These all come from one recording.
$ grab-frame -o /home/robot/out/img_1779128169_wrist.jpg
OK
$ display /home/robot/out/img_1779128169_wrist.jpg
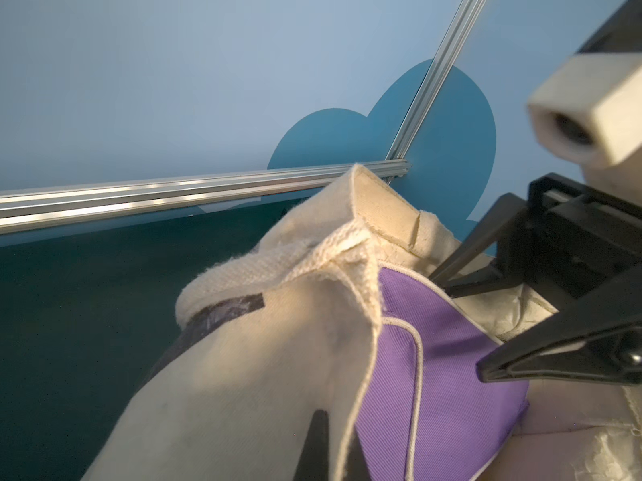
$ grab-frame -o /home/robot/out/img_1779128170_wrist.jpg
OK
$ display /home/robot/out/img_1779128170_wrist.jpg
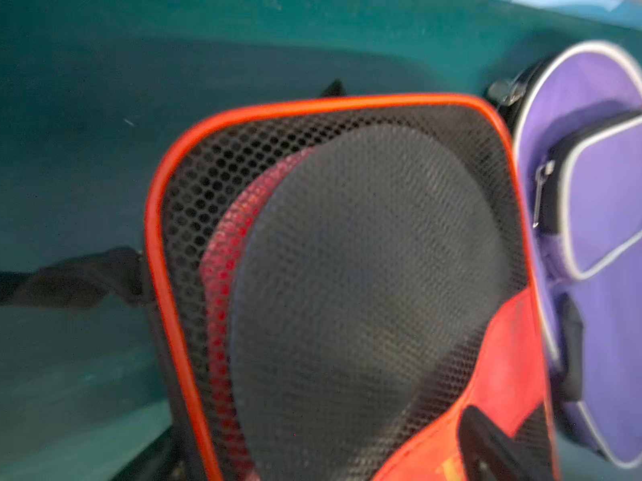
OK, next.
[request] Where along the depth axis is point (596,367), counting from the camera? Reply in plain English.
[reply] Roughly 16.9 centimeters from the viewpoint.
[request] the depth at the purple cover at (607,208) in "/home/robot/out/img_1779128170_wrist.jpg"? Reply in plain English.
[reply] That's 17.2 centimeters.
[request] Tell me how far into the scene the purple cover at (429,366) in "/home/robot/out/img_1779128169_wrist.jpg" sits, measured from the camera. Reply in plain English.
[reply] I'd estimate 17.1 centimeters.
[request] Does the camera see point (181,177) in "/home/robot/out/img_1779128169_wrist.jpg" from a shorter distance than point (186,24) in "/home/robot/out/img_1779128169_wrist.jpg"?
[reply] no
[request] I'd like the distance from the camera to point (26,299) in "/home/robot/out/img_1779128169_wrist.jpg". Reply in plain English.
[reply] About 29.4 centimeters.
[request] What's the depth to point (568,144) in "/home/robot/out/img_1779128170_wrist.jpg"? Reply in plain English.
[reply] Depth: 16.0 centimeters.
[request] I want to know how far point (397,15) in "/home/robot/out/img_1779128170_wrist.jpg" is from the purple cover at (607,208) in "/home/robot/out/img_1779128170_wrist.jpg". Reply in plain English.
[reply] I get 17.5 centimeters.
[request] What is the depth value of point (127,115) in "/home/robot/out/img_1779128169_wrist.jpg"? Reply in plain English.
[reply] It's about 34.9 centimeters away.
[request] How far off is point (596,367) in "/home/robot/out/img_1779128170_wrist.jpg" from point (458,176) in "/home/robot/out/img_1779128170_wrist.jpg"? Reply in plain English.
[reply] Straight line: 17.2 centimeters.
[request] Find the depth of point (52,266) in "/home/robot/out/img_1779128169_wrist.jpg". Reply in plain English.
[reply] I'd estimate 32.6 centimeters.
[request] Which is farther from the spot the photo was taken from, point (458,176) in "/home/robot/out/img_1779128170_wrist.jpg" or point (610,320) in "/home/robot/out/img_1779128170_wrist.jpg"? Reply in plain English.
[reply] Point (610,320) in "/home/robot/out/img_1779128170_wrist.jpg" lies farther out.
